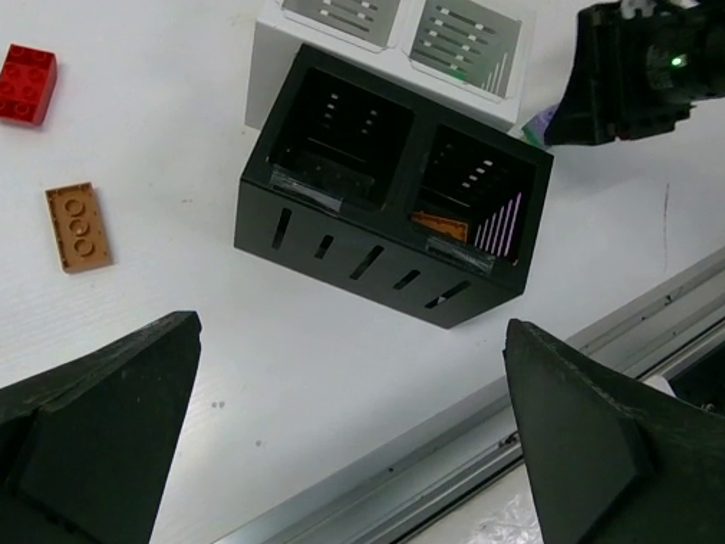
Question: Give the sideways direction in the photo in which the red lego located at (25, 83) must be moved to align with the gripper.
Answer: right

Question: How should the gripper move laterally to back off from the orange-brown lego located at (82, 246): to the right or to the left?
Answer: right

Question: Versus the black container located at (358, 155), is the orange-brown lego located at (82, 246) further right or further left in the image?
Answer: left

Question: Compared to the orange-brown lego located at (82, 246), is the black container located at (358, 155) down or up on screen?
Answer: up

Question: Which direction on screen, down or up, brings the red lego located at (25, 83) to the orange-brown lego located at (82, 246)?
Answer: down

